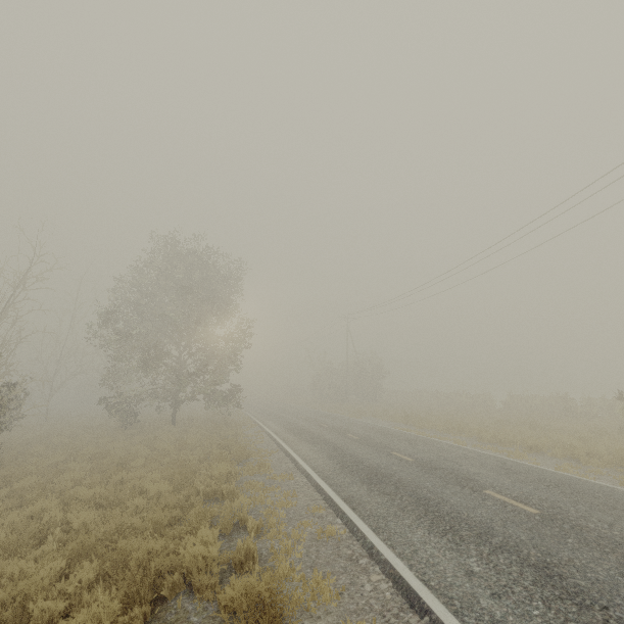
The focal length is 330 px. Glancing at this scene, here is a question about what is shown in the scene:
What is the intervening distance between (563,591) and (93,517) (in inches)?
351

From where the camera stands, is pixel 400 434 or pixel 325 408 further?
pixel 325 408

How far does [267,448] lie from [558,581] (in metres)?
12.5

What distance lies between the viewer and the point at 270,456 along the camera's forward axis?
1431cm

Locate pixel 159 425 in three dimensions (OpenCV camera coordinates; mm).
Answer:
(-10950, 8239, 23466)

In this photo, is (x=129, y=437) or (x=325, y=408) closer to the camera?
(x=129, y=437)

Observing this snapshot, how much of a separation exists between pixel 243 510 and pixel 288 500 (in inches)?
51.8

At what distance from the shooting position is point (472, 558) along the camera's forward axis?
542 cm

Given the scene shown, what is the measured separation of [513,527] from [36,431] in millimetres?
29647

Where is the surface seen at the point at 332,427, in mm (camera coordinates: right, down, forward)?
(1270, 7331, 20540)

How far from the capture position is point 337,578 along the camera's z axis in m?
5.37

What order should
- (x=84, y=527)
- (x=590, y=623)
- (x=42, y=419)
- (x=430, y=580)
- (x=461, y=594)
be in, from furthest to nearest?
(x=42, y=419), (x=84, y=527), (x=430, y=580), (x=461, y=594), (x=590, y=623)

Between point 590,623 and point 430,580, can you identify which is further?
point 430,580

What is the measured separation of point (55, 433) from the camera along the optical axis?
21079 mm

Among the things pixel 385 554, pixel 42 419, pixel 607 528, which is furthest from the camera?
pixel 42 419

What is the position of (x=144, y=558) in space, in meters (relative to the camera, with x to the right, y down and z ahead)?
(-3.10, 4.57, 6.04)

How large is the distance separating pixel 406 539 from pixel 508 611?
7.07 feet

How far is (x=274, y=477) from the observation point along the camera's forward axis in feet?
35.7

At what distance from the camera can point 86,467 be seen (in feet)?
42.0

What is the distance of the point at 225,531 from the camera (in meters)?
7.05

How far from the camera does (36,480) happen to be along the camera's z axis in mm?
10750

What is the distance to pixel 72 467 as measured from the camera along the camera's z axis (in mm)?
12804
